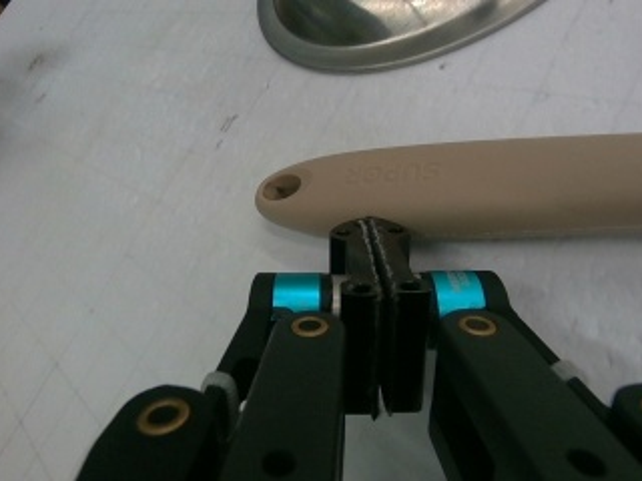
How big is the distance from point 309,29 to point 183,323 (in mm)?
115

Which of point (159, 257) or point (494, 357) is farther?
point (159, 257)

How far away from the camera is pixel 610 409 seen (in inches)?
2.17

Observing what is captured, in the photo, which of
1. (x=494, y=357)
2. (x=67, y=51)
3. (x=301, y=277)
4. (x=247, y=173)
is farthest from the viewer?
(x=67, y=51)

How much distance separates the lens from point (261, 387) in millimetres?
55

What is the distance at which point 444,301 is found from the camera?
7.8cm

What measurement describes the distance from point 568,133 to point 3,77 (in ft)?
1.300

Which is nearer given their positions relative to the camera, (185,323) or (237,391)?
(237,391)

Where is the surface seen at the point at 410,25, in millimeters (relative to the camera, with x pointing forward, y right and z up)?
(137, 28, 68)

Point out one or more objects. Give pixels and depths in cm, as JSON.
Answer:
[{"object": "spoon handle", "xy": [538, 185], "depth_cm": 9.1}]

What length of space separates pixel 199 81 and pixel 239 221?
0.085m

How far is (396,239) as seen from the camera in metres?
0.090

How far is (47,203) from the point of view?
0.218 meters

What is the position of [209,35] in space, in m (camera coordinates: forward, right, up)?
(0.205, -0.053, 0.097)

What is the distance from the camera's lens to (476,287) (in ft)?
0.262

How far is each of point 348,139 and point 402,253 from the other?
6.2 cm

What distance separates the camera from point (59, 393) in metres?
0.155

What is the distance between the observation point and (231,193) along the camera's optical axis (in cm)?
15.2
